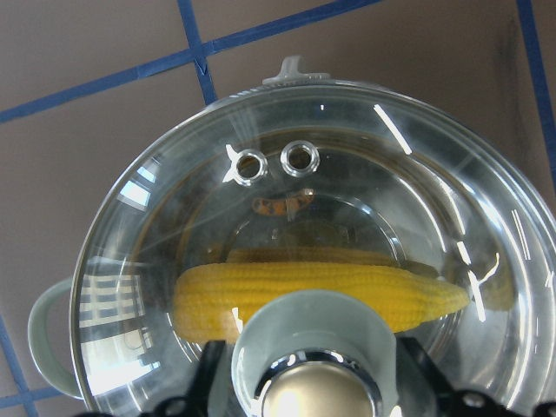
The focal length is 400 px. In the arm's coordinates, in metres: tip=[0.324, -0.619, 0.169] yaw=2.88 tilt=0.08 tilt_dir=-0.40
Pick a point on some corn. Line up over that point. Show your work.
Corn: pixel (217, 295)
Spot straight below the gripper: (310, 356)
Error right in the image ≈ -0.051 m
Error up in the image ≈ 0.008 m
Image right, in the arm's axes = (cos(yaw), sin(yaw)) = (cos(2.88), sin(2.88)) = (-0.966, 0.259)
Image up, in the arm's axes = (-sin(yaw), cos(yaw)) = (-0.259, -0.966)
Move = error right × image right + error up × image up = -0.051 × (-0.966, 0.259) + 0.008 × (-0.259, -0.966) = (0.047, -0.021) m
Goal = tip + move = (0.324, -0.619) + (0.047, -0.021) = (0.371, -0.640) m
Distance to move = √(0.047² + (-0.021)²) = 0.051 m
Already lined up (within 0.02 m)? 0.051 ≥ 0.02, so no
